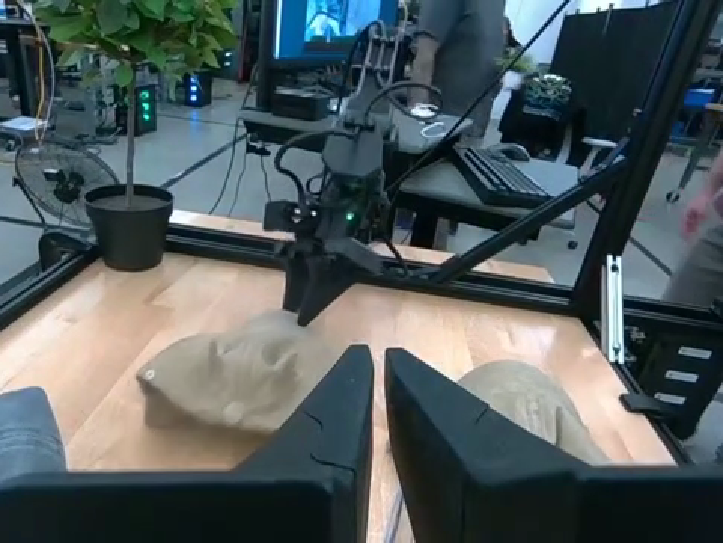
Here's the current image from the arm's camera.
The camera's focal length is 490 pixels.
[request] Along the viewing direction, how far away is pixel <408, 335> in inches? Leave out the unit.
[reply] 25.3
[request] Distance of pixel <294, 58> from the lens in inches? Leave out the unit.
[reply] 45.2
[request] Which of pixel <476, 198> or pixel <47, 112> is the shorter distance from the camera?
[reply] pixel <476, 198>
[request] From this vantage point, how far off is pixel <67, 106> in inches? Leave out the unit.
[reply] 169.2
[request] camera to pixel <295, 227> distance pls
Measure in inches. Leave out the unit.
[reply] 21.0
[request] Along the viewing direction, how far away is pixel <157, 46> in inches? Leave out the unit.
[reply] 20.7
